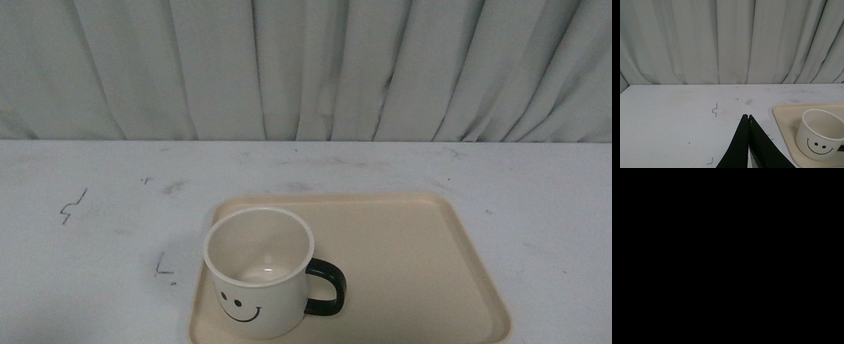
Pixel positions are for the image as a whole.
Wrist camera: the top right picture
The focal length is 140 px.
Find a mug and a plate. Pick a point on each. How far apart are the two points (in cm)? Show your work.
Mug: at (819, 138), depth ≈ 28.3 cm
Plate: at (786, 120), depth ≈ 43.3 cm
Difference in the image plane ≈ 0.8 cm
Depth difference = 43.3 − 28.3 = 15.0 cm
Straight-line distance = √(difference in the image plane² + depth difference²) = √(0.8² + 15.0²) = 15.0 cm
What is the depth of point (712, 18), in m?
0.453
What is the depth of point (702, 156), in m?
0.335
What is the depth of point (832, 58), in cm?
53.5
